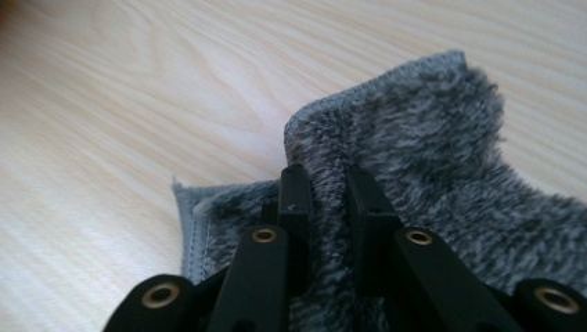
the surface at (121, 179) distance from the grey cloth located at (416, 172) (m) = 0.109
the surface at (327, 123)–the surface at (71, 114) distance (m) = 0.113
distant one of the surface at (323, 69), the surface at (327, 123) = surface at (323, 69)
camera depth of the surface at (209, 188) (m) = 0.115
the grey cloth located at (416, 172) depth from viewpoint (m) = 0.096
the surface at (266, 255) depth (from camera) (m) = 0.062
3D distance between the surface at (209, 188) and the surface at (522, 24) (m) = 0.190
